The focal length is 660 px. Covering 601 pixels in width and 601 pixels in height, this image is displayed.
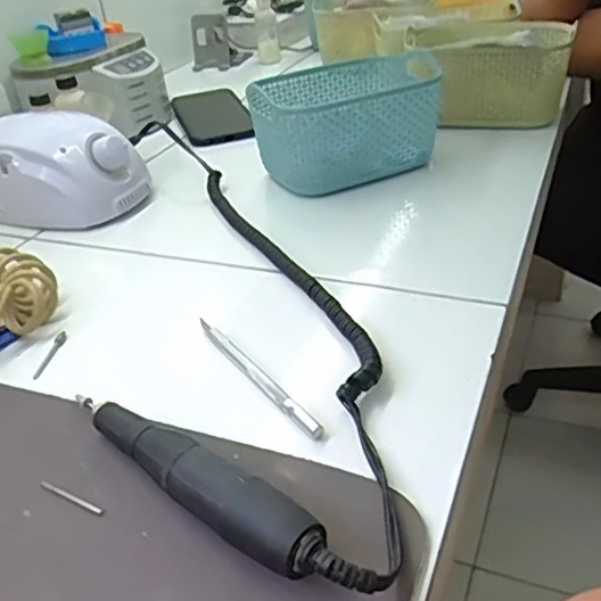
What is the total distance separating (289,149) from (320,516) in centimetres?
35.3

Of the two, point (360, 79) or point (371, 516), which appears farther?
point (360, 79)

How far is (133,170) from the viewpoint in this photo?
592 mm

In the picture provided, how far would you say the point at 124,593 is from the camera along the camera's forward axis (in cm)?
27.0

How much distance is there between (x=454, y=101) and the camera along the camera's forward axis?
26.91 inches

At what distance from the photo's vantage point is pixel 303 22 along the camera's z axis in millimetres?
1064

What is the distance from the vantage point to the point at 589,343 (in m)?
1.675

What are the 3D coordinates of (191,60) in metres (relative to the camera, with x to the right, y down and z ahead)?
(-0.167, -0.368, 1.012)

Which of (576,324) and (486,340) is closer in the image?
(486,340)

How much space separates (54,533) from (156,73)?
23.39 inches

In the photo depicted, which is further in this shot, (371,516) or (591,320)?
(591,320)

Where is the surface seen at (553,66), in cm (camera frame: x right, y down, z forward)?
(24.4, -22.6, 63.5)

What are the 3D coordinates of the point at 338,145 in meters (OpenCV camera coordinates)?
(0.032, -0.132, 0.559)

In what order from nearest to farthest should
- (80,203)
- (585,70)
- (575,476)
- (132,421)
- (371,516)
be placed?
(371,516) → (132,421) → (80,203) → (585,70) → (575,476)

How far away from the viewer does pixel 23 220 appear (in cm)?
58.1

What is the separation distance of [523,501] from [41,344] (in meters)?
1.120

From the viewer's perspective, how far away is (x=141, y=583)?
273 mm

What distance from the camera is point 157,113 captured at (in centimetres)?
77.0

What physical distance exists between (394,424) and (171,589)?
0.135 m

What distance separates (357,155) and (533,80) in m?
0.215

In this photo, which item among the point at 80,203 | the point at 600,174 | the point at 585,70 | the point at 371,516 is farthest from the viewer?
the point at 600,174

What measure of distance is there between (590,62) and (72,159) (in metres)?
0.640

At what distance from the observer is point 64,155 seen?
0.553 m
